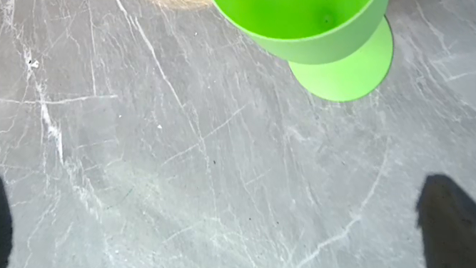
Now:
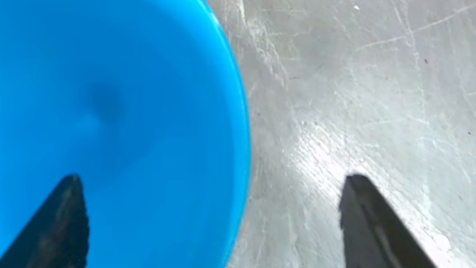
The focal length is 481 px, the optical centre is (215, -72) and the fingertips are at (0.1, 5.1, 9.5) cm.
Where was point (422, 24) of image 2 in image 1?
[209, 130]
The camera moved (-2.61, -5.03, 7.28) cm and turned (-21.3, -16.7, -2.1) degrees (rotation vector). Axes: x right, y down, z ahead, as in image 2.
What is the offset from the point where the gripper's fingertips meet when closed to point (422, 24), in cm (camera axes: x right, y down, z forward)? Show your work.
In image 1: (209, 130)
Lens distortion: small, but non-square pixels can throw off triangulation
Depth ≈ 29.2 cm
Right of the camera ≈ 12.5 cm
Down from the camera ≈ 5.4 cm
Offset = (right, down, depth) − fingertips = (12.5, 5.4, 29.2) − (0.1, 5.1, 9.5) = (12.4, 0.3, 19.7) cm
Between the fingers? no
